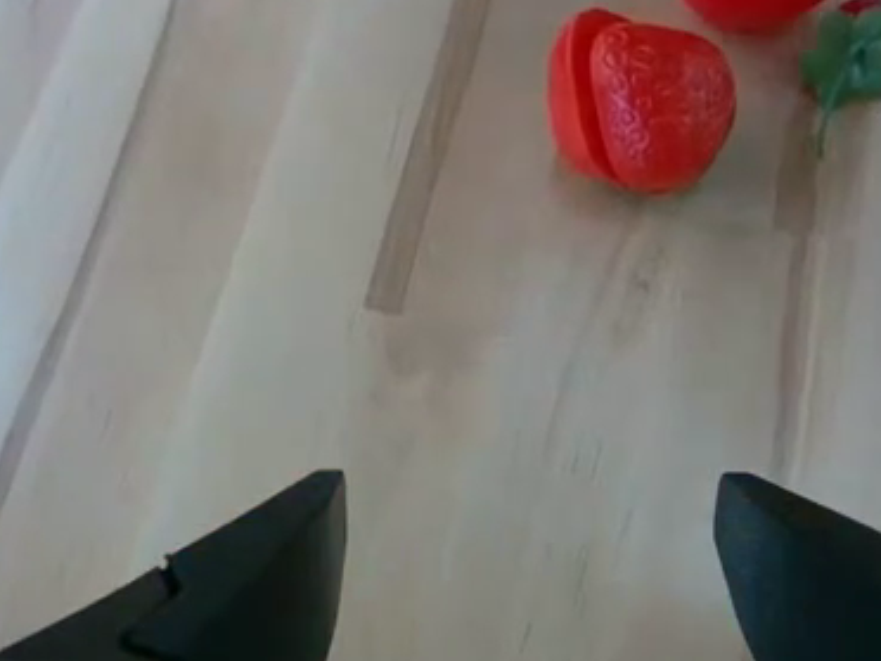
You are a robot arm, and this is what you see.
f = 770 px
- width across the red strawberry @ column 638, row 86: 4.9 cm
- the red strawberry @ column 638, row 86 camera distance: 19.0 cm
